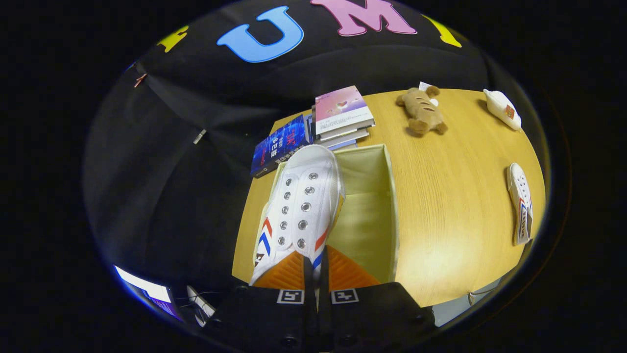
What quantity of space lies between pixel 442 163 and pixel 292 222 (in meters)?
0.39

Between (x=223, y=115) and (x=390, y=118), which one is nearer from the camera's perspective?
(x=390, y=118)

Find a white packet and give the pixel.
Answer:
(502, 109)

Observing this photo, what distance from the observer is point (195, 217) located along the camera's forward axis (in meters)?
0.61

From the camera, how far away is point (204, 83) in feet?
1.60

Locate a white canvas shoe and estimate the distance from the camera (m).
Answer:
(298,206), 0.147 m

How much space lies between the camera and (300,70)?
50.3cm

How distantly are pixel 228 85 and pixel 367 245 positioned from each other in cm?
89.6

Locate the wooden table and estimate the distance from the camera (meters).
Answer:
(450, 196), 0.266 meters

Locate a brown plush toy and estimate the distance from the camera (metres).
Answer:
(422,112), 0.336 metres

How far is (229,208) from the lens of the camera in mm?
794

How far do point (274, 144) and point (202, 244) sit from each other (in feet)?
2.19

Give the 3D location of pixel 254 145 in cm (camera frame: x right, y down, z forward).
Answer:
(-38.7, -26.5, 91.3)

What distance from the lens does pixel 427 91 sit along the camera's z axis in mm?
356

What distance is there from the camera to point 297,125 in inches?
20.16

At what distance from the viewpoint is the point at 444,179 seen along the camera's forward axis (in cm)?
29.1

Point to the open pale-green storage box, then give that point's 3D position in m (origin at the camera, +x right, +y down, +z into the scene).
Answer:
(377, 215), at (0.129, 0.082, 0.326)

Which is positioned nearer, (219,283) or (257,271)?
(257,271)

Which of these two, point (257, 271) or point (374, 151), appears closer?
point (257, 271)

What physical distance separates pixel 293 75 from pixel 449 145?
648mm

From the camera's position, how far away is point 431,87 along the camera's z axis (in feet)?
1.11

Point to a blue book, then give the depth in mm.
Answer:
(279,146), 511 mm

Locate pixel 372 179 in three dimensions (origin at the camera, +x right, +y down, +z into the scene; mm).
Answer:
(106, -7, 304)
